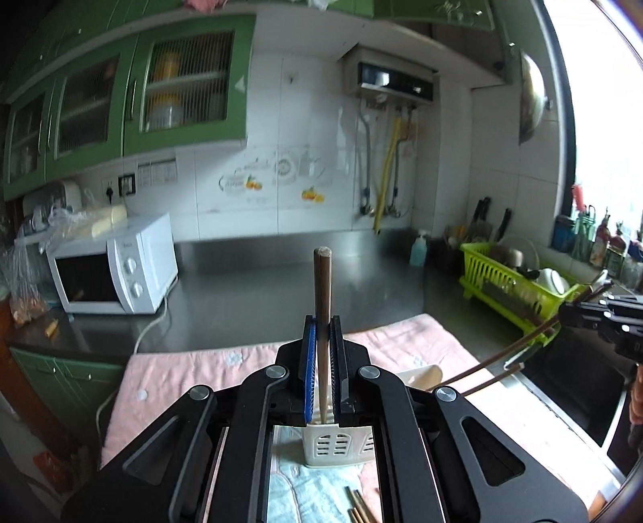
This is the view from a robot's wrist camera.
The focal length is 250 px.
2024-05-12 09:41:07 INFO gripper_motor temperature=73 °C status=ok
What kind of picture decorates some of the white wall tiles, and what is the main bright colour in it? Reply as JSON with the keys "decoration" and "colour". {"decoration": "fruit-like design", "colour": "yellow"}
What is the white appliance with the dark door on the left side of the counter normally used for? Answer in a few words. Heating food
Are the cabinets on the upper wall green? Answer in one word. Yes
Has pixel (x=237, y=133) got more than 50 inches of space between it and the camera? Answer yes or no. no
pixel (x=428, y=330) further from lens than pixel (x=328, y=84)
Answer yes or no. no
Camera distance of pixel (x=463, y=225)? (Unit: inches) 42.8 inches
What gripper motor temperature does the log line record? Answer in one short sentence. The gripper motor temperature was 73 °C.
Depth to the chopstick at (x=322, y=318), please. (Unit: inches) 4.4 inches
